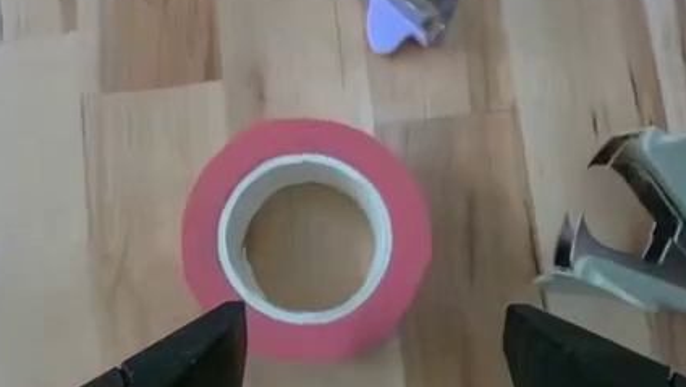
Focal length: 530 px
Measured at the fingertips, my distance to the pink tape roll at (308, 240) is 5.2 centimeters.
